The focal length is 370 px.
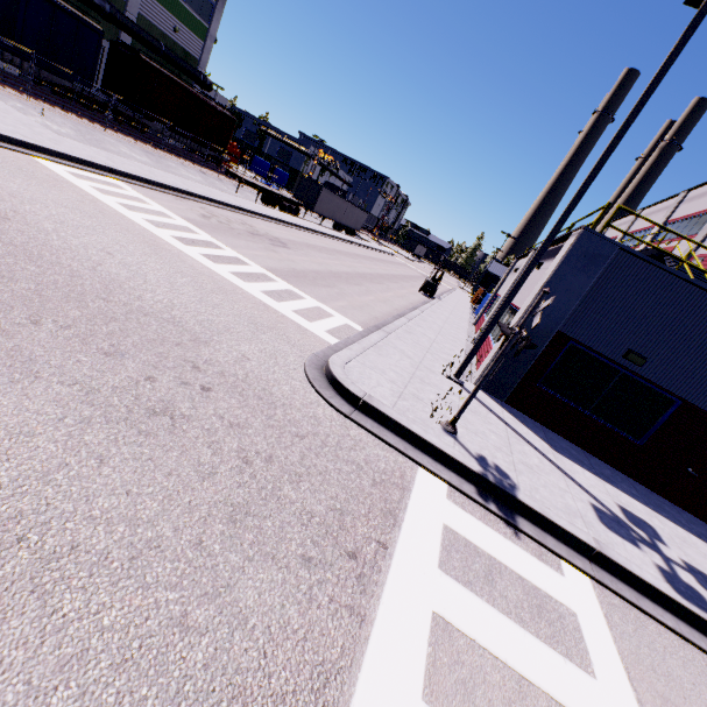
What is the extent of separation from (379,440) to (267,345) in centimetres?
284

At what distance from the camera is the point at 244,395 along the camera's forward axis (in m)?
5.28

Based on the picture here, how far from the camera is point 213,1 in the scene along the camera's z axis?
33.9 m

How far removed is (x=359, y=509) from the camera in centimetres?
435

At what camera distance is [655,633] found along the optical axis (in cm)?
503

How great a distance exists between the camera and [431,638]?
3323 mm

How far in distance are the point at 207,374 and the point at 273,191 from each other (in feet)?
93.1

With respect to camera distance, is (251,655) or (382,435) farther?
(382,435)

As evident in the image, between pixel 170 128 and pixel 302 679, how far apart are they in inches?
1501

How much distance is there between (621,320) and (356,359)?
7.17 m

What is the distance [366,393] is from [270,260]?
8.99 metres

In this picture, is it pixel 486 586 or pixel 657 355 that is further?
pixel 657 355

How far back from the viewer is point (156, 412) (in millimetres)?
4139

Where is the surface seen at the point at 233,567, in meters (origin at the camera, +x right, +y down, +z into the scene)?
(-0.99, 1.76, 3.01)

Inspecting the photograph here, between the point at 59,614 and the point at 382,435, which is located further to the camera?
the point at 382,435

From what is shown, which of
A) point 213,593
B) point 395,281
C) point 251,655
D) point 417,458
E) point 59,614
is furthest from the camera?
point 395,281

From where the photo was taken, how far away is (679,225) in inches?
1031

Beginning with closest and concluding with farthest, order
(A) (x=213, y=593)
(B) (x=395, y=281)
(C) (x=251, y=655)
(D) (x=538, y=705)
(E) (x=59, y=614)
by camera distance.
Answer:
(E) (x=59, y=614), (C) (x=251, y=655), (A) (x=213, y=593), (D) (x=538, y=705), (B) (x=395, y=281)

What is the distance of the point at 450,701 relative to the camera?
9.57ft

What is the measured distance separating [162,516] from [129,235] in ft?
26.2

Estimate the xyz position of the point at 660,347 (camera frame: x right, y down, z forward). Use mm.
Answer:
(7865, -142, 9671)

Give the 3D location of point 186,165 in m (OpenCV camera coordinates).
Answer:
(-12.49, -14.01, 27.94)

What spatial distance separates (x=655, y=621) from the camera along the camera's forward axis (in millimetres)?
5279
